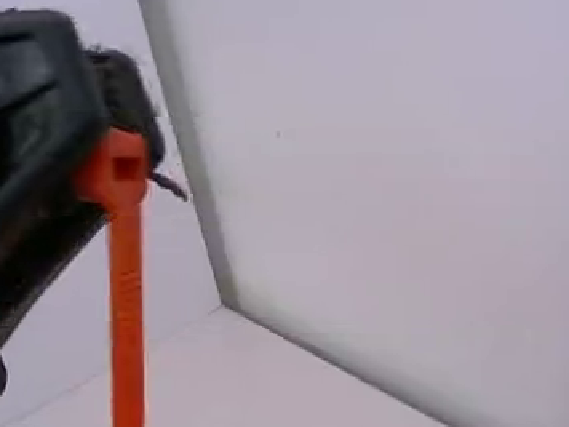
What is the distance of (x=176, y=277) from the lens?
87.9 cm

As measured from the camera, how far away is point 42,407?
77.8 cm

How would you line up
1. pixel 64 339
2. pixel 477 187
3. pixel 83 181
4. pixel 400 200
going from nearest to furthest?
pixel 83 181, pixel 477 187, pixel 400 200, pixel 64 339

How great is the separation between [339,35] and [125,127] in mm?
533

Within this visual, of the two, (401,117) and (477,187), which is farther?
(401,117)

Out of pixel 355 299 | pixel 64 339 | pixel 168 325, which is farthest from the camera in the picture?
pixel 168 325

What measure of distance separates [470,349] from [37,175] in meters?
0.576

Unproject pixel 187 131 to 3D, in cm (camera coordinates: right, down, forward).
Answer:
(-12.9, -10.7, 85.9)

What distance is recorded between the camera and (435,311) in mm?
610

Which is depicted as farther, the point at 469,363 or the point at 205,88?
the point at 205,88

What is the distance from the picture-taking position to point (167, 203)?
33.61 inches

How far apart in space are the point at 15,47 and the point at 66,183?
1.6 centimetres

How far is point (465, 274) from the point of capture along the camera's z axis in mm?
563

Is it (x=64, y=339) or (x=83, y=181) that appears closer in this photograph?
(x=83, y=181)

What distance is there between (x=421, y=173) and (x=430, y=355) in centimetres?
20.0

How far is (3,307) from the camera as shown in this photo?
0.277 ft

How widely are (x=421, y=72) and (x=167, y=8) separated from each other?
398 mm

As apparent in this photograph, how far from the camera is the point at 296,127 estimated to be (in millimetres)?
682

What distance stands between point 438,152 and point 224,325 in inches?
18.29

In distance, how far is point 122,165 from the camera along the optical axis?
0.077 metres

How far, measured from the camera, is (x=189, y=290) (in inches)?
35.27

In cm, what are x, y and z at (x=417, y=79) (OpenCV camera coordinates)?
(11.1, -11.1, 53.3)

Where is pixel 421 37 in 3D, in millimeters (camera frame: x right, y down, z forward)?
(110, -140, 515)
